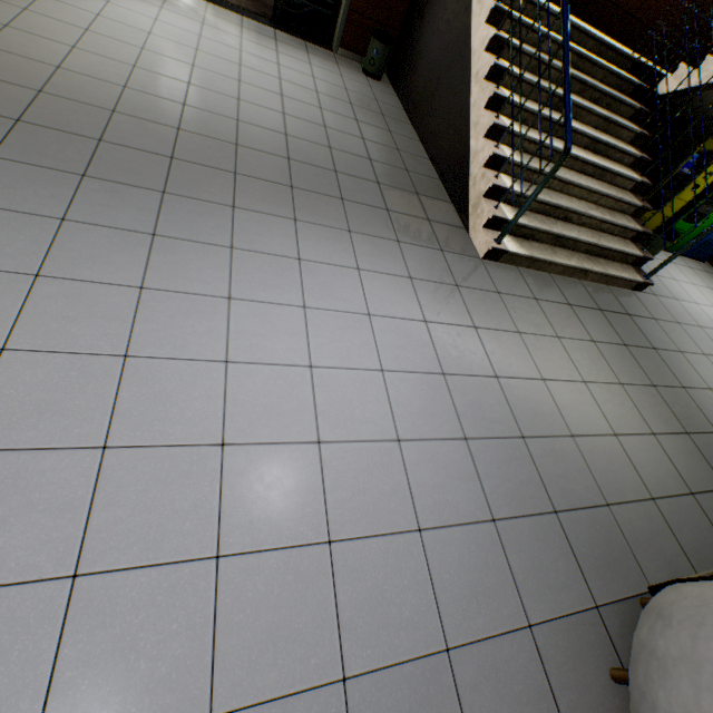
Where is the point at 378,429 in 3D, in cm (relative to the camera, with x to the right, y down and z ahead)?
(13, 44, 216)

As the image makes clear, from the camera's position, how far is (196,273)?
2.36m

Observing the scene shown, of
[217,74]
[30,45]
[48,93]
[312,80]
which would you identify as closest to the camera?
[48,93]

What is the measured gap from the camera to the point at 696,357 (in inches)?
168

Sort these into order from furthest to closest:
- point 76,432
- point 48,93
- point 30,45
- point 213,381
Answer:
point 30,45 → point 48,93 → point 213,381 → point 76,432

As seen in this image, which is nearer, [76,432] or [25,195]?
[76,432]

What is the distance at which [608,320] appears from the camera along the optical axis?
4016 millimetres

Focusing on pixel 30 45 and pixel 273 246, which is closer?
pixel 273 246

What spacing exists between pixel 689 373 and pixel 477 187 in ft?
10.2

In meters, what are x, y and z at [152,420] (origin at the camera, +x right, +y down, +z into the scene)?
(-1.00, 0.31, 1.74)

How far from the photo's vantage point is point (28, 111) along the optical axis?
268 cm

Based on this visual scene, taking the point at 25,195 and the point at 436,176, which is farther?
the point at 436,176

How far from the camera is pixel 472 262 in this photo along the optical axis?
3.70 metres

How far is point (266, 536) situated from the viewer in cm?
163

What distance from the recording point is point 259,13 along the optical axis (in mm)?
5895

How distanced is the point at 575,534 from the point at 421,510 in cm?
107

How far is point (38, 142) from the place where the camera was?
100 inches

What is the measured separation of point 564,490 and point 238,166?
3.69 metres

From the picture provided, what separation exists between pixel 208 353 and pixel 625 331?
171 inches

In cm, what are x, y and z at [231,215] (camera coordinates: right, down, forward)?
(-99, -111, 281)

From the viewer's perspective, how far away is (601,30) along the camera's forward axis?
650 centimetres

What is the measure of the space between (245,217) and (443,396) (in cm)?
208

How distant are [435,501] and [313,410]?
0.86 meters
